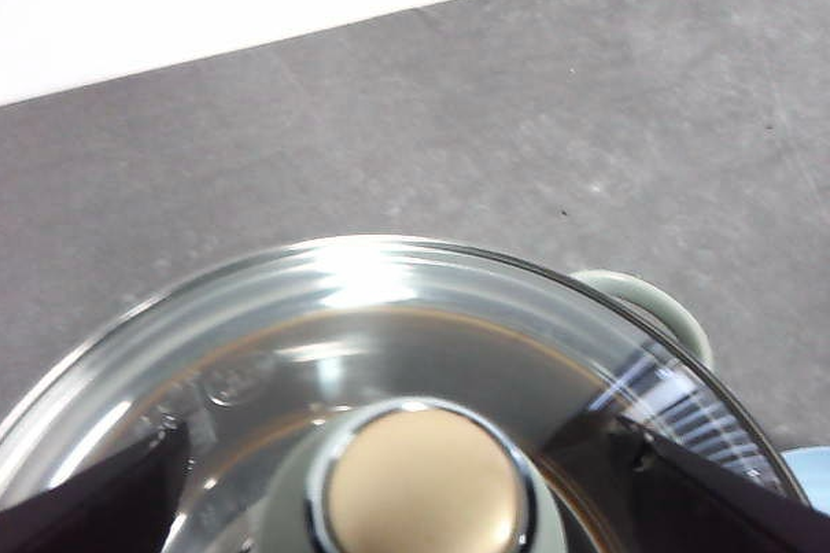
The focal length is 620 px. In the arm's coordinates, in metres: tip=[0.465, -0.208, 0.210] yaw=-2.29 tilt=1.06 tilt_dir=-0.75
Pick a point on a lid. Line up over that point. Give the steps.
Lid: at (298, 334)
Where the gripper would land: (400, 439)
Error right in the image ~ -0.035 m
Error up in the image ~ 0.077 m
Image right, in the arm's axes = (cos(yaw), sin(yaw)) = (cos(-2.29), sin(-2.29)) = (-0.659, -0.752)
Image up, in the arm's axes = (-sin(yaw), cos(yaw)) = (0.752, -0.659)
Move = error right * image right + error up * image up = -0.035 * (-0.659, -0.752) + 0.077 * (0.752, -0.659) = (0.081, -0.024) m
Goal = tip + move = (0.465, -0.208) + (0.081, -0.024) = (0.546, -0.232) m
Distance to move = sqrt(0.081**2 + (-0.024)**2) = 0.084 m
Lined up to begin with (within 0.02 m)? 0.084 >= 0.02, so no
